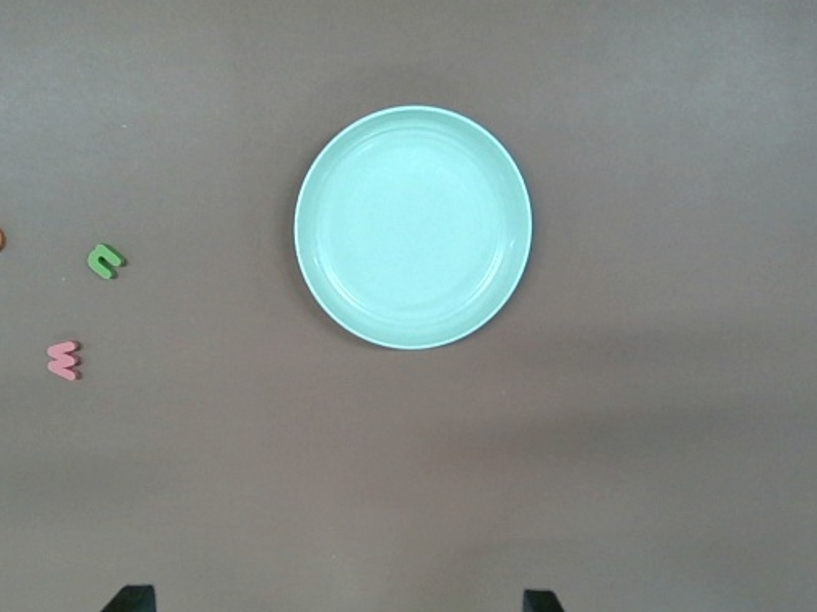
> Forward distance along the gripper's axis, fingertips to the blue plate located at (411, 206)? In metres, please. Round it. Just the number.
0.39
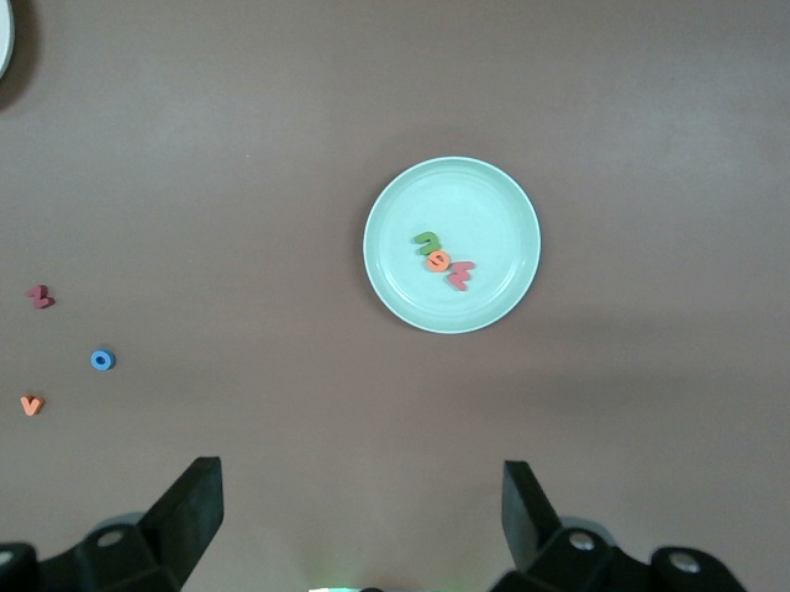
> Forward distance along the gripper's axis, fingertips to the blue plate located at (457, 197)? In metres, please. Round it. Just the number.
0.39
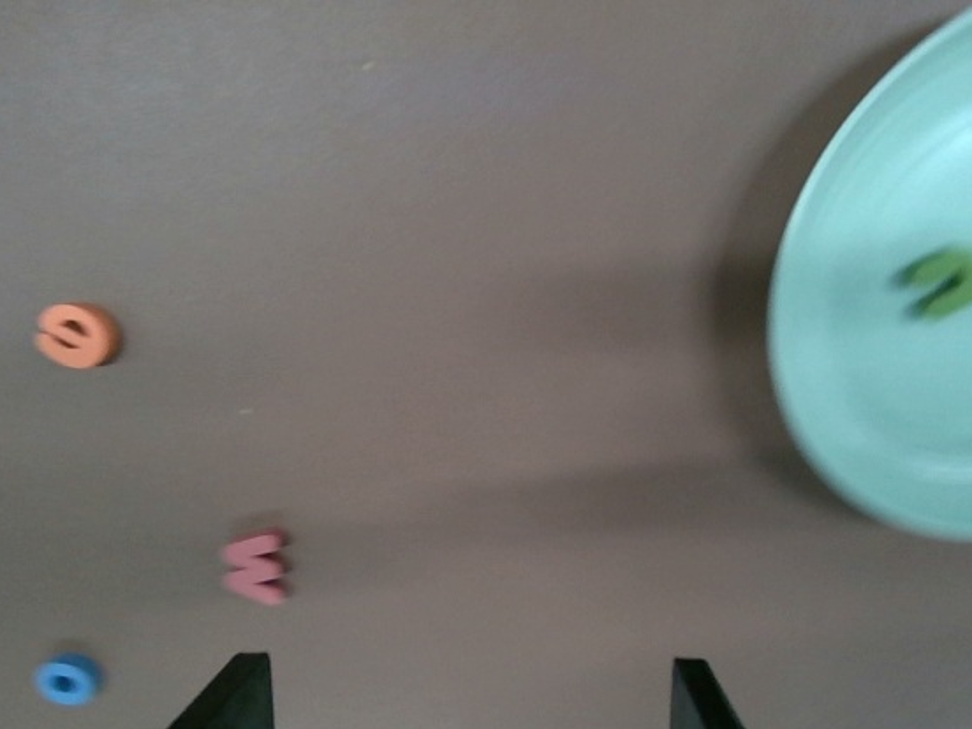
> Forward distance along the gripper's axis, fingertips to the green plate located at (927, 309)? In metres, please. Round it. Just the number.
0.11
